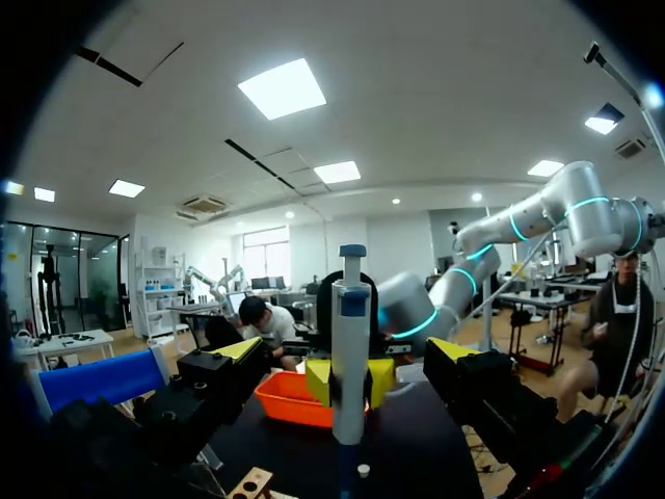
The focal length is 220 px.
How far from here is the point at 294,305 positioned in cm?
297.7

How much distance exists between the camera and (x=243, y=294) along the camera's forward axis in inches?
90.04

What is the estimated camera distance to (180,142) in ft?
5.390

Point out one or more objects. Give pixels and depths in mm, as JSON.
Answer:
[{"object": "pipette", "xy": [350, 344], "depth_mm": 130}]

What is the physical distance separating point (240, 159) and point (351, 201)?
242.7 centimetres

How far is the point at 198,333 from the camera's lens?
1.185 m

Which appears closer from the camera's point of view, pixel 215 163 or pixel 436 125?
pixel 436 125

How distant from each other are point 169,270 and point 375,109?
4.815m

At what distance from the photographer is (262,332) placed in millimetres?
1692

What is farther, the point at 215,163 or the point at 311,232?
the point at 311,232

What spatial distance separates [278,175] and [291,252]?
2730 mm

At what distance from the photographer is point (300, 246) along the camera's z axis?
5.493 meters

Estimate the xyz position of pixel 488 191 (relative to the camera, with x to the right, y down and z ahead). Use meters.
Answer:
(3.019, -1.423, 3.699)

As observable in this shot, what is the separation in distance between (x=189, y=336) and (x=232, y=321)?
2.755 m

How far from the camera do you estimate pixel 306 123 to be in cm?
189.9

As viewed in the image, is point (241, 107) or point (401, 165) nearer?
point (241, 107)

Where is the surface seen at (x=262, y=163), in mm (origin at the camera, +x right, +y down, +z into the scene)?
(-1068, -1277, 2580)

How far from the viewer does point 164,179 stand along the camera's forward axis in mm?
2227
